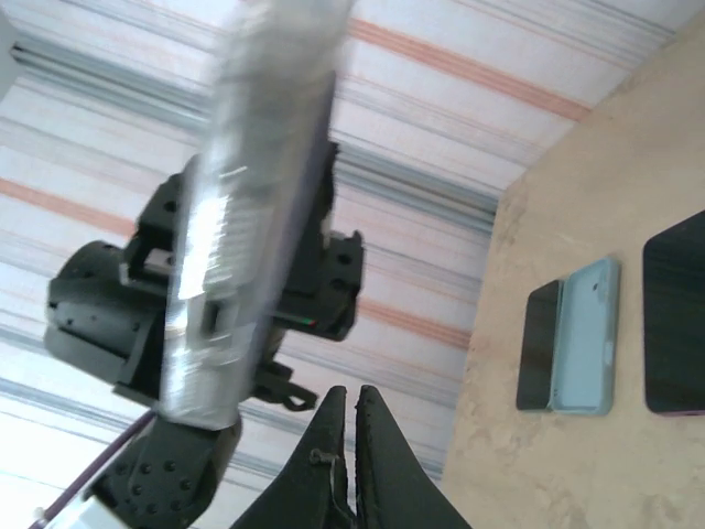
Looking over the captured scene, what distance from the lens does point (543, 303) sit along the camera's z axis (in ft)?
1.661

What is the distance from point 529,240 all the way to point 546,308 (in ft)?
0.514

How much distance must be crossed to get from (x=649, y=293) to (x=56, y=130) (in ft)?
3.091

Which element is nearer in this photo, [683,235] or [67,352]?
[67,352]

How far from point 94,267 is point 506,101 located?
560 millimetres

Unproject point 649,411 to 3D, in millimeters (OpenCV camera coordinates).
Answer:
(226, 113, 324)

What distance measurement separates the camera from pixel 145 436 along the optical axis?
247 millimetres

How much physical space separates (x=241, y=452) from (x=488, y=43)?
0.683 meters

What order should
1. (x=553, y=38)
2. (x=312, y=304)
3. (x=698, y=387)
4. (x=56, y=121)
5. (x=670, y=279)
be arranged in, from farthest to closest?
1. (x=56, y=121)
2. (x=553, y=38)
3. (x=670, y=279)
4. (x=698, y=387)
5. (x=312, y=304)

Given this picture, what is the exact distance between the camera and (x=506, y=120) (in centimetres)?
63.7

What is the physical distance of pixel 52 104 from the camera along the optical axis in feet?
2.651

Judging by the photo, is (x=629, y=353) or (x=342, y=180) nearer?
(x=629, y=353)

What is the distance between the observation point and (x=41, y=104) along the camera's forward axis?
805 mm

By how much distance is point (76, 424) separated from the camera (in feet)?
2.184

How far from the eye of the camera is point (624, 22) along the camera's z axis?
455mm

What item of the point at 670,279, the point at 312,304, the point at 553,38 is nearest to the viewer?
the point at 312,304

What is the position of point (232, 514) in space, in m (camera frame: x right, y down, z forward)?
(-0.179, 0.386, 0.659)

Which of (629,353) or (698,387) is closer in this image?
(698,387)

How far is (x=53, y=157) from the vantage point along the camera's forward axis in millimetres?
780

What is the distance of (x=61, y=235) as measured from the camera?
29.26 inches

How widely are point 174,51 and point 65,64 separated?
0.852 feet

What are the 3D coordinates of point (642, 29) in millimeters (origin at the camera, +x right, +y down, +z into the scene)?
(309, -246, 455)

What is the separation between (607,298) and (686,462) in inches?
5.99
